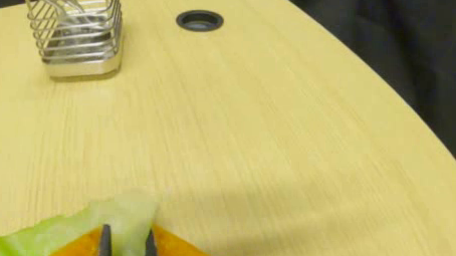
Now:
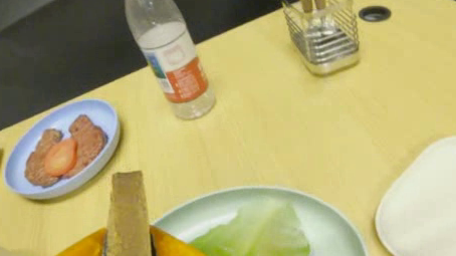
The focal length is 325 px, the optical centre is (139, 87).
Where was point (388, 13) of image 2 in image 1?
[218, 25]
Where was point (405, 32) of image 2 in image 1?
[216, 52]
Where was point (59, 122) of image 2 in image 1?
out of view
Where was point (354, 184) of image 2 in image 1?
out of view
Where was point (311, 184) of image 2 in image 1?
out of view
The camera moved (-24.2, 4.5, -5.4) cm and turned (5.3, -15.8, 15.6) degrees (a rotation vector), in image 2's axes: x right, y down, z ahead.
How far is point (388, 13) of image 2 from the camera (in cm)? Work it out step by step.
In image 1: (218, 25)
Lens distortion: too large to triangulate
Depth by eye ≈ 42.2 cm
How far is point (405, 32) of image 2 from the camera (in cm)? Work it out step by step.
In image 1: (216, 52)
Lens distortion: too large to triangulate
Depth by eye ≈ 36.8 cm
